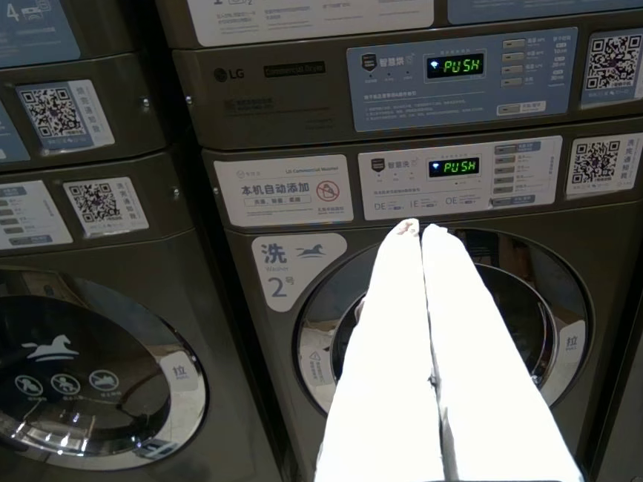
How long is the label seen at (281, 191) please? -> I'd guess 19.0 cm.
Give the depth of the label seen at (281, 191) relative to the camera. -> About 70.8 cm.
